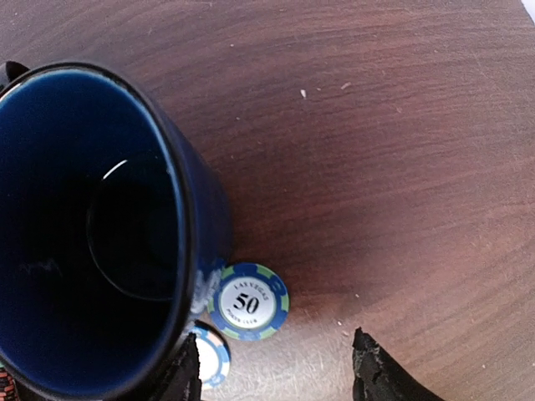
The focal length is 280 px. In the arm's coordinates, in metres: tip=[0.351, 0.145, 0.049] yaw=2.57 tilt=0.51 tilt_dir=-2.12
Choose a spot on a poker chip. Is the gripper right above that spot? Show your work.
Poker chip: at (249, 305)
Spot straight below the gripper: (276, 317)
Error right in the image ≈ -0.013 m
Error up in the image ≈ 0.007 m
Image right, in the arm's axes = (cos(yaw), sin(yaw)) = (cos(2.57), sin(2.57)) = (-0.841, 0.541)
Image up, in the arm's axes = (-sin(yaw), cos(yaw)) = (-0.541, -0.841)
Move = error right * image right + error up * image up = -0.013 * (-0.841, 0.541) + 0.007 * (-0.541, -0.841) = (0.007, -0.013) m
New position = tip + move = (0.351, 0.145) + (0.007, -0.013) = (0.358, 0.132) m
Distance to move = sqrt(0.007^2 + (-0.013)^2) = 0.015 m
Lined up (within 0.02 m)? 0.015 < 0.02, so yes
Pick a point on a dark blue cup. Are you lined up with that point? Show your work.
Dark blue cup: at (115, 240)
Spot straight below the gripper: (276, 317)
Error right in the image ≈ -0.078 m
Error up in the image ≈ 0.039 m
Image right, in the arm's axes = (cos(yaw), sin(yaw)) = (cos(2.57), sin(2.57)) = (-0.841, 0.541)
Image up, in the arm's axes = (-sin(yaw), cos(yaw)) = (-0.541, -0.841)
Move = error right * image right + error up * image up = -0.078 * (-0.841, 0.541) + 0.039 * (-0.541, -0.841) = (0.044, -0.075) m
New position = tip + move = (0.351, 0.145) + (0.044, -0.075) = (0.395, 0.070) m
Distance to move = sqrt(0.044^2 + (-0.075)^2) = 0.087 m
Lined up (within 0.02 m)? 0.087 >= 0.02, so no
